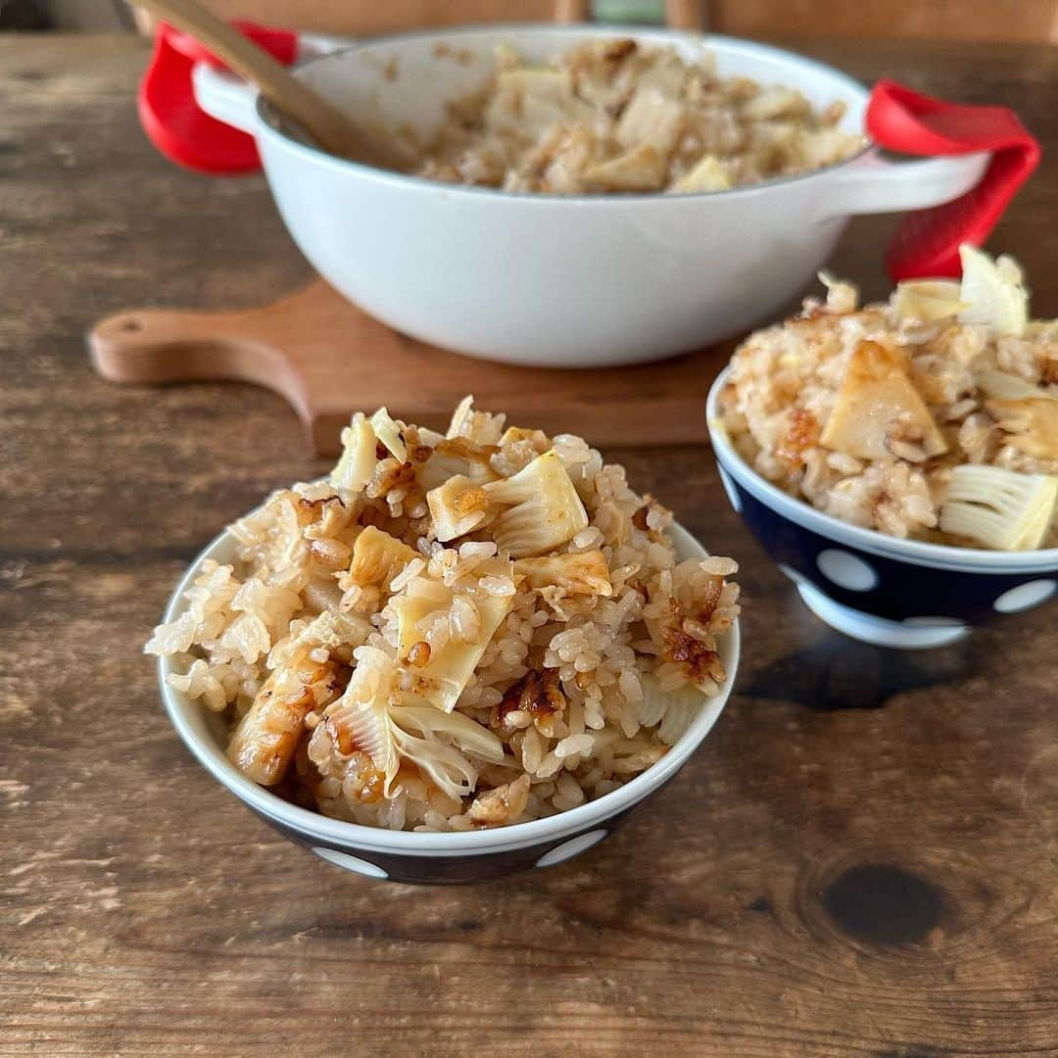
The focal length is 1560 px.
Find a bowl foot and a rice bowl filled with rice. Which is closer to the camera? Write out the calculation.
Bowl foot: pixel (880, 625), depth ≈ 44.0 cm
Rice bowl filled with rice: pixel (451, 627), depth ≈ 34.5 cm
Depths: 34.5 < 44.0
Closer to the camera: rice bowl filled with rice
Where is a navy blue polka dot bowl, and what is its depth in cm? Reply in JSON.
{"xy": [434, 847], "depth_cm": 33.5}
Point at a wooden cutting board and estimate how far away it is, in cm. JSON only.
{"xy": [400, 374], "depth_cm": 53.7}
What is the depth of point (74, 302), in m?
0.595
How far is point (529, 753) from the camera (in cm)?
34.5
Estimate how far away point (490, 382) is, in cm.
53.5
